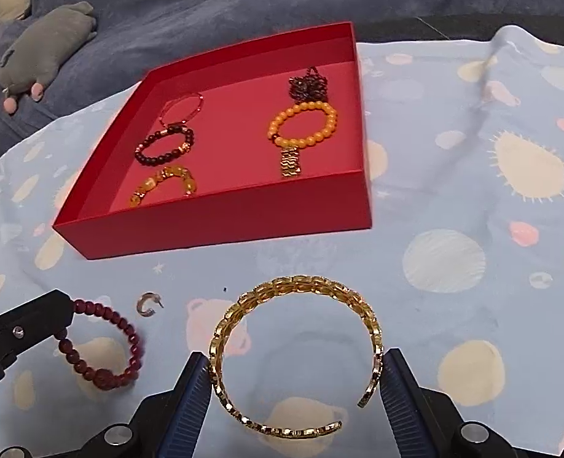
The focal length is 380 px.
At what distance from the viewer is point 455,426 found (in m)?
0.073

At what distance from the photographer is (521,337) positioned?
0.160 metres

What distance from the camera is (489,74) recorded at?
0.285 meters

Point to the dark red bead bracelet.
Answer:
[102, 345]

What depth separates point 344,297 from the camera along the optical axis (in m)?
0.129

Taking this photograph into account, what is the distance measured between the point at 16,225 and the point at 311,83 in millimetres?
376

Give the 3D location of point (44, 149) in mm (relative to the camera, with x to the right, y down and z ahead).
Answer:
(-378, -136, 517)

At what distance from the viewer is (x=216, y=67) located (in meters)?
0.401

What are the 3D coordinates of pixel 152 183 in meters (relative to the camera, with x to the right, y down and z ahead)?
(-0.116, -0.043, 0.329)

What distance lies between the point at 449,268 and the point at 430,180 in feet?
0.228

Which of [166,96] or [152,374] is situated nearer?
[152,374]

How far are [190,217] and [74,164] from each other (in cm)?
29.1

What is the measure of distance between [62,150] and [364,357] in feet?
1.647

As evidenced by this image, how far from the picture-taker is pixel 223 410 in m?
0.185

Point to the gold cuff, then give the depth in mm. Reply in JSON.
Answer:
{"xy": [294, 355], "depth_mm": 195}

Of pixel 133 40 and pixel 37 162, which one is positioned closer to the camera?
pixel 37 162

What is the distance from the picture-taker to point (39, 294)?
11.57 inches

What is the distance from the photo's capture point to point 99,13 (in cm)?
118.0

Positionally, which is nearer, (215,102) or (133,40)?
(215,102)
